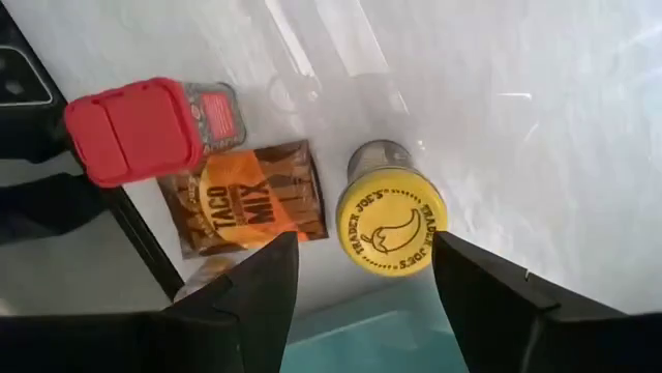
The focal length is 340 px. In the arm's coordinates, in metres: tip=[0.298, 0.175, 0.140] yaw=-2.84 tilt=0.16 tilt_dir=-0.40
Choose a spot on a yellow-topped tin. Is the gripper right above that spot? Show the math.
Yellow-topped tin: at (391, 222)
Spot straight below the gripper: (373, 203)
Offset right in the picture ≈ 0.009 m
Offset up in the picture ≈ -0.009 m
Picture right, in the arm's axes = (cos(yaw), sin(yaw)) = (cos(-2.84), sin(-2.84)) = (-0.955, -0.297)
Picture up, in the arm's axes = (-sin(yaw), cos(yaw)) = (0.297, -0.955)
Move = offset right × picture right + offset up × picture up = 0.009 × (-0.955, -0.297) + (-0.009) × (0.297, -0.955) = (-0.011, 0.006) m
New position = tip + move = (0.298, 0.175) + (-0.011, 0.006) = (0.287, 0.181) m
Length of the move = √((-0.011)² + 0.006²) = 0.013 m
Lined up (within 0.02 m)? 0.013 < 0.02, so yes
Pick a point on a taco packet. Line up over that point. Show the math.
Taco packet: at (248, 197)
Spot straight below the gripper: (373, 203)
Offset right in the picture ≈ -0.095 m
Offset up in the picture ≈ -0.028 m
Picture right, in the arm's axes = (cos(yaw), sin(yaw)) = (cos(-2.84), sin(-2.84)) = (-0.955, -0.297)
Picture up, in the arm's axes = (-sin(yaw), cos(yaw)) = (0.297, -0.955)
Move = offset right × picture right + offset up × picture up = -0.095 × (-0.955, -0.297) + (-0.028) × (0.297, -0.955) = (0.082, 0.055) m
New position = tip + move = (0.298, 0.175) + (0.082, 0.055) = (0.380, 0.230) m
Length of the move = √(0.082² + 0.055²) = 0.099 m
Lined up to begin with (within 0.02 m)? 0.099 ≥ 0.02, so no
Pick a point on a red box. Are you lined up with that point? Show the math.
Red box: at (140, 131)
Spot straight below the gripper: (373, 203)
Offset right in the picture ≈ -0.121 m
Offset up in the picture ≈ 0.028 m
Picture right, in the arm's axes = (cos(yaw), sin(yaw)) = (cos(-2.84), sin(-2.84)) = (-0.955, -0.297)
Picture up, in the arm's axes = (-sin(yaw), cos(yaw)) = (0.297, -0.955)
Move = offset right × picture right + offset up × picture up = -0.121 × (-0.955, -0.297) + 0.028 × (0.297, -0.955) = (0.124, 0.009) m
New position = tip + move = (0.298, 0.175) + (0.124, 0.009) = (0.422, 0.184) m
Length of the move = √(0.124² + 0.009²) = 0.124 m
Lined up (within 0.02 m)? 0.124 ≥ 0.02, so no
